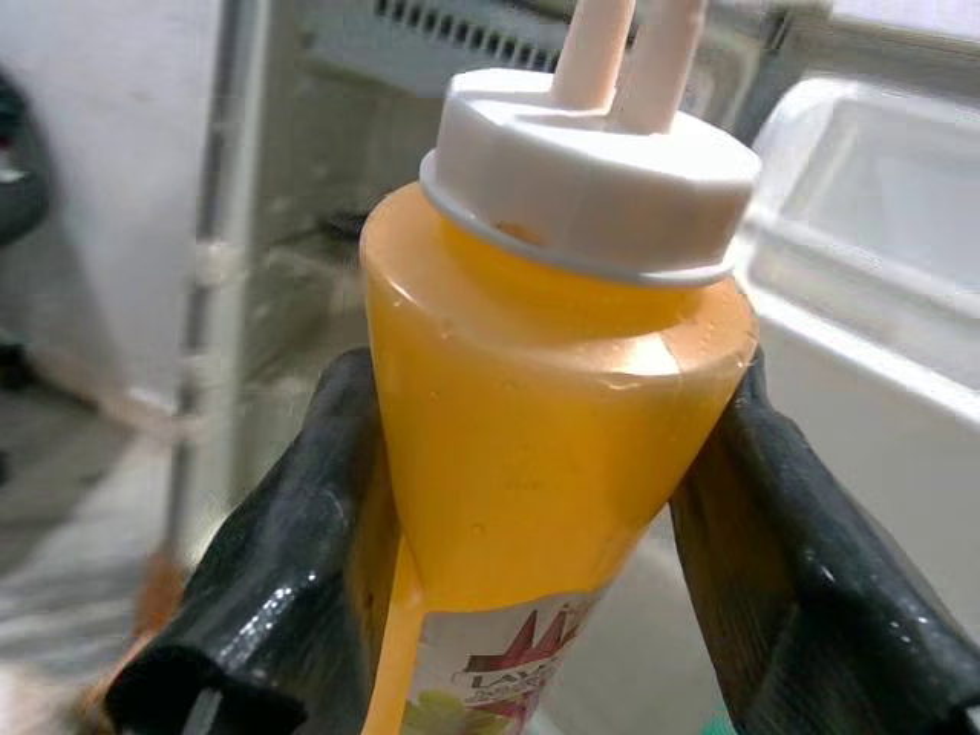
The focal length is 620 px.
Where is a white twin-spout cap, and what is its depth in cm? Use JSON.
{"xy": [584, 175], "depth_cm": 5.5}
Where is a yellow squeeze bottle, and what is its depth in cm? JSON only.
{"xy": [562, 322], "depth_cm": 6.0}
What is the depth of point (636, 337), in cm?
6.1
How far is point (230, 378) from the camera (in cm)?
65.0
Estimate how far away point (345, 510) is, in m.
0.06
